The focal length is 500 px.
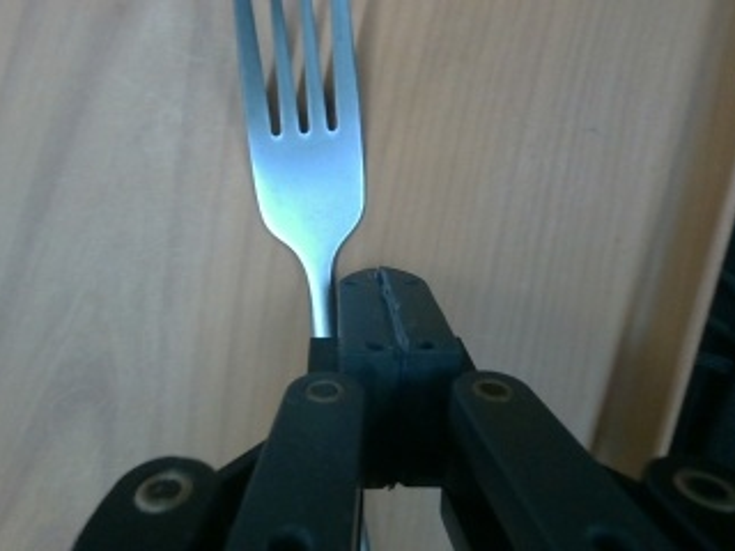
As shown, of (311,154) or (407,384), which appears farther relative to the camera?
(311,154)

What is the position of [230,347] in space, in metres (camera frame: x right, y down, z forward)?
(-0.031, 0.016, 0.111)

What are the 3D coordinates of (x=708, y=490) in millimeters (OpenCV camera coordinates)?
(39, 25, 60)

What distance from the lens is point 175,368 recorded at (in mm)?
110

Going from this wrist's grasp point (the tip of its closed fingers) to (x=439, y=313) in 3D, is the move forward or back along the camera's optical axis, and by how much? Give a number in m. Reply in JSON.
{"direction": "back", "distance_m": 0.029}

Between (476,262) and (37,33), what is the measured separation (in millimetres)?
109

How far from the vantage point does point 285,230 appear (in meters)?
0.109

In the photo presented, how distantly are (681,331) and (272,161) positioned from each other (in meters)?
0.095

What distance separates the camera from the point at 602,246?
11.5 cm

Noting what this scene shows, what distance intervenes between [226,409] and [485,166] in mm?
80

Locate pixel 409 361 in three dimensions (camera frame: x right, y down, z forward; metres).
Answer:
(0.006, 0.013, 0.075)

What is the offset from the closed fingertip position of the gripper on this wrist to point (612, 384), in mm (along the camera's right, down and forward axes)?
(53, 17, 3)

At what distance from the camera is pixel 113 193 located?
107 millimetres

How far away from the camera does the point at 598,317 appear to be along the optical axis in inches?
4.55

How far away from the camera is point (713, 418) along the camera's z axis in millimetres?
147

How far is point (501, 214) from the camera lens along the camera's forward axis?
0.113m

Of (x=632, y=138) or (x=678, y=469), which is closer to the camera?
(x=678, y=469)

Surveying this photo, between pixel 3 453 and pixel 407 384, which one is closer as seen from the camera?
pixel 407 384

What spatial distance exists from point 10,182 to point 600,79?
0.133 m

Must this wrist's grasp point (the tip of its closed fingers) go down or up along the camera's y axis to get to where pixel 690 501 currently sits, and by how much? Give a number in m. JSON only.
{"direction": "down", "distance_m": 0.018}

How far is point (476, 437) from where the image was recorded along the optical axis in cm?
6.3

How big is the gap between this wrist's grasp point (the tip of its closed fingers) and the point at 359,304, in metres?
0.028

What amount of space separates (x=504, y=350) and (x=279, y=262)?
5.4 cm

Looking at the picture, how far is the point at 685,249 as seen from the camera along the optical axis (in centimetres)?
11.2

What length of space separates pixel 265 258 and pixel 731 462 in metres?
0.142
